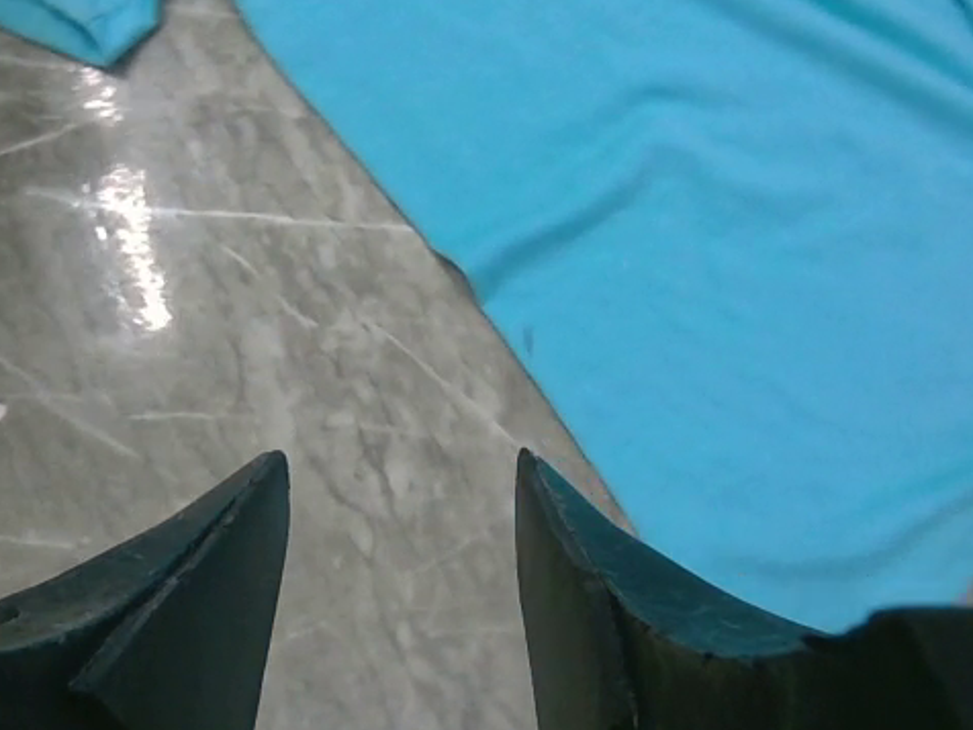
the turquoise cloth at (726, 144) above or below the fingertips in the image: Above.
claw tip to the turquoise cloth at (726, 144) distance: 22.3 centimeters.
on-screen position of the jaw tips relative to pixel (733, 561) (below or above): Above.
